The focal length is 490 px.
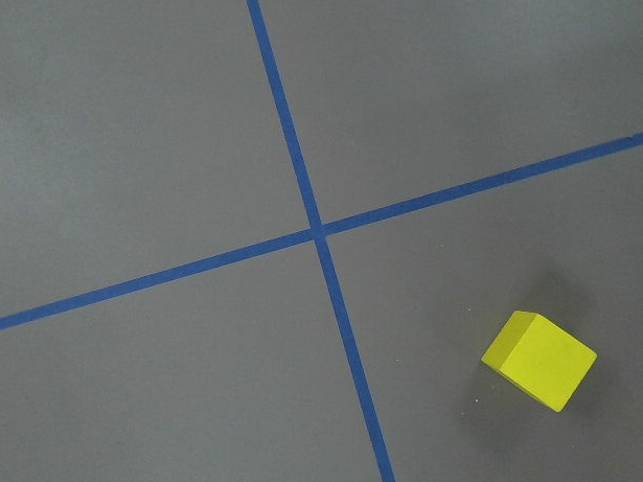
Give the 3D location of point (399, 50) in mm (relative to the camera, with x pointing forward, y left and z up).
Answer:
(415, -67, 162)

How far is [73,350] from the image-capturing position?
40.3 cm

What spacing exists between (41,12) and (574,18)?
0.466 m

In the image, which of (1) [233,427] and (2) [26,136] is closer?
(1) [233,427]

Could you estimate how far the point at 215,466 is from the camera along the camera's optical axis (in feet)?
1.272

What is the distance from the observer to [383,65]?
41.4 centimetres

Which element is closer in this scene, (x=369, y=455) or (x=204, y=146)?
(x=369, y=455)

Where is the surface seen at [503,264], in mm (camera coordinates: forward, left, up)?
(392, -147, -19)

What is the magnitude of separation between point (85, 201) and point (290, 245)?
18.1 cm

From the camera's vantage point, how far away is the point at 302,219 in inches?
15.91

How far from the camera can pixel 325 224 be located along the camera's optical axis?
403 mm

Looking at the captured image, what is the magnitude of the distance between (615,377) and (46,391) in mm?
460

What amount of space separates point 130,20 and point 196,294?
25.0cm

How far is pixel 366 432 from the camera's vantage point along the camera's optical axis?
15.13 inches

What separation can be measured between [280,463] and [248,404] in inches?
2.10

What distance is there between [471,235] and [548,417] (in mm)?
154

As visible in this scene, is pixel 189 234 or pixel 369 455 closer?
pixel 369 455

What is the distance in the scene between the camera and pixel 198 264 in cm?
40.5

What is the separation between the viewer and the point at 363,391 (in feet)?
1.271

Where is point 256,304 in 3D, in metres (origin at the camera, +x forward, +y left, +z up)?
(0.399, 0.053, -0.053)

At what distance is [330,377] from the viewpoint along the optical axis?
39.0 centimetres
